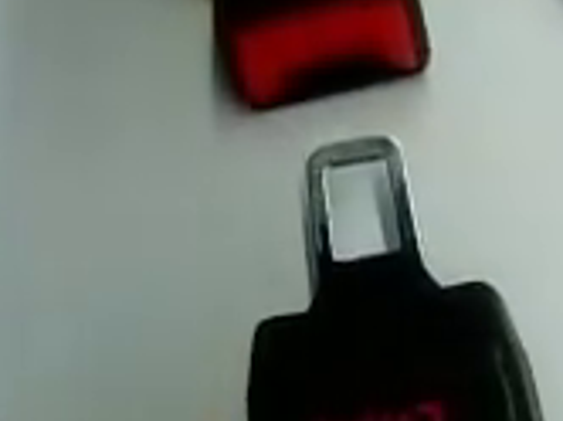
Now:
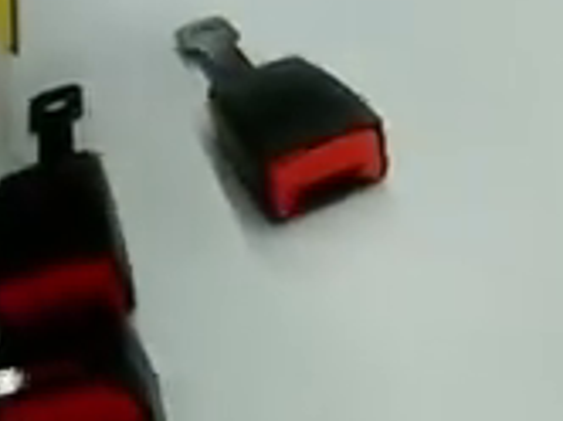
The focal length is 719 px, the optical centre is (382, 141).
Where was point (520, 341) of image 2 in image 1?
out of view
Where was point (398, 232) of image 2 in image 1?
out of view
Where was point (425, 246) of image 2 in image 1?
out of view
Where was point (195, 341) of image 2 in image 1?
[488, 116]
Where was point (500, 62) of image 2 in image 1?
out of view
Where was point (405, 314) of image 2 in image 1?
out of view
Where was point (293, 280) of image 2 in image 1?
out of view
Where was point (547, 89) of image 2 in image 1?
out of view
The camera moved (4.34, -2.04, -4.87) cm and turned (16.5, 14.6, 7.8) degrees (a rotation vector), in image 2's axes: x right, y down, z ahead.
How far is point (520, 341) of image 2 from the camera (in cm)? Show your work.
Match in image 1: out of view, so can't triangulate
Estimated depth ≈ 20.9 cm
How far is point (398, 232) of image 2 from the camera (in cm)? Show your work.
Match in image 1: out of view, so can't triangulate
Estimated depth ≈ 24.8 cm
